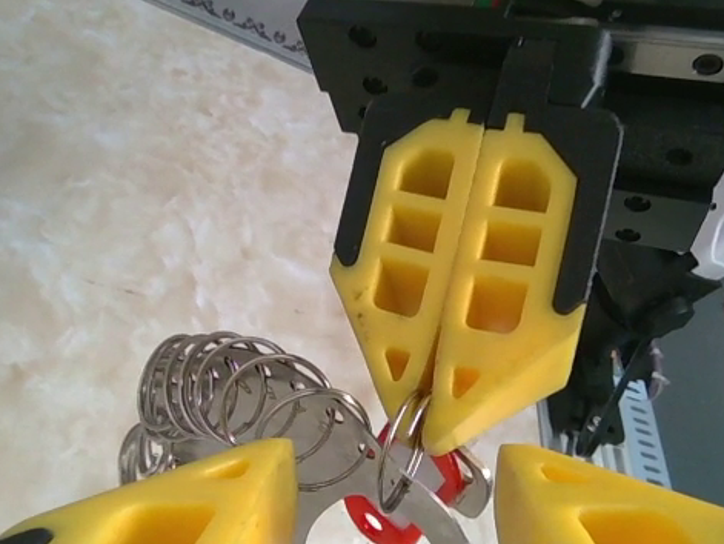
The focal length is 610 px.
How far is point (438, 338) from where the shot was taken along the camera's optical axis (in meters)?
0.12

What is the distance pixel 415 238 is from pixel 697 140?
0.07m

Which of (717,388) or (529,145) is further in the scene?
(717,388)

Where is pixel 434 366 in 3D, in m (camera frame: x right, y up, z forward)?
(0.014, -0.018, 0.115)

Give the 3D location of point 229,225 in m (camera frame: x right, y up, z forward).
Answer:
(-0.100, 0.036, 0.465)

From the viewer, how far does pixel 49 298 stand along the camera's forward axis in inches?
14.81

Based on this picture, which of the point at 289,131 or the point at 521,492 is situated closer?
the point at 521,492

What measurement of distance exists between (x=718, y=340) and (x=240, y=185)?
540 mm

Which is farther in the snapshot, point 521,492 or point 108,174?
point 108,174

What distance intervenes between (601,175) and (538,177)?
0.01 m

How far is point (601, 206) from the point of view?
0.356 feet

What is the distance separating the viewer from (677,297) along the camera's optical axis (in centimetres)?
44.0

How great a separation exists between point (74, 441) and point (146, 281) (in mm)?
113

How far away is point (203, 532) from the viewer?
0.221ft

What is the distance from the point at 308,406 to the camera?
132 mm

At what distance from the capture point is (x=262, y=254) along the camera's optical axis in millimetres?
462

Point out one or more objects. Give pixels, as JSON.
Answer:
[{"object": "keyring", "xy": [234, 392]}, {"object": "key", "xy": [372, 524]}]

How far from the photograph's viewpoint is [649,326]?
0.46 meters
